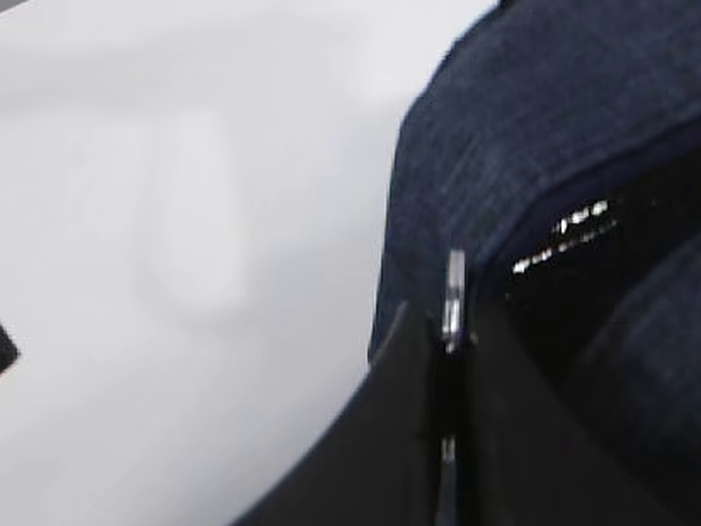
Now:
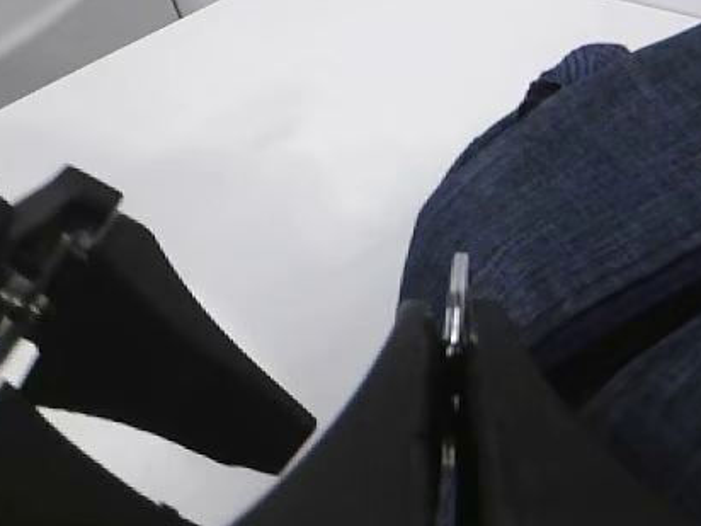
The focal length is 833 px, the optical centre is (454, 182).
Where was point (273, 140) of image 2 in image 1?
[288, 44]
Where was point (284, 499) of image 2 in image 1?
on the gripper
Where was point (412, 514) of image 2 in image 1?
on the gripper
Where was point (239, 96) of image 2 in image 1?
[256, 0]
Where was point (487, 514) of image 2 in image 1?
on the gripper
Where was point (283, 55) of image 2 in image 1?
out of view
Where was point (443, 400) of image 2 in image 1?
on the gripper
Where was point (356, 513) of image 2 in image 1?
on the gripper
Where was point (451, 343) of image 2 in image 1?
on the gripper
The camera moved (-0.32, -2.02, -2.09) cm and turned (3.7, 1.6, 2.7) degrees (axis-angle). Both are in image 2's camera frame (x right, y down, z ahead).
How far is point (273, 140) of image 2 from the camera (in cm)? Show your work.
Same point in image 1: (288, 44)
Lens distortion: small
Without the rotation = (288, 44) rotated by (-3.7, -1.6, -2.7) degrees = (260, 107)
Disparity in y = 107 − 140 = -33 px
Pixels from centre = 107 − 182 = -75 px
Depth = (focal length × move down − pixels from centre × move ahead) ÷ disparity = (833 × (-2.02) − (-75) × (-2.09)) ÷ (-33) = (-1682.66 − 156.75) ÷ (-33) = -1839.41 ÷ (-33) = 55.7 cm
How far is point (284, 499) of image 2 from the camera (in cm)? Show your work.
Same point in image 1: it moves with the camera, so can't triangulate
Depth ≈ 7.2 cm
